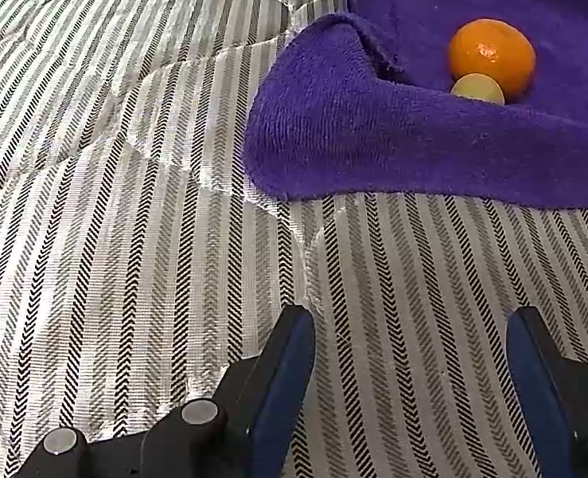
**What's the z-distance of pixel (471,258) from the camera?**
Approximately 16.1 cm.

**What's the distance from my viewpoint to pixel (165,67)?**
Approximately 20.7 cm.

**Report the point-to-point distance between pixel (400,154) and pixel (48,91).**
Approximately 15.5 cm.

